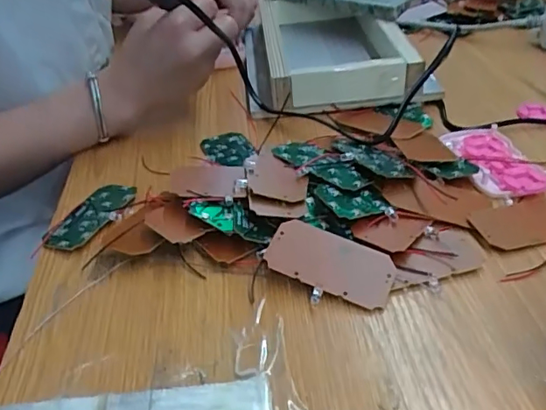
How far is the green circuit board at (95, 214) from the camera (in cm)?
36.9
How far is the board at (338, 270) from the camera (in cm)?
31.0
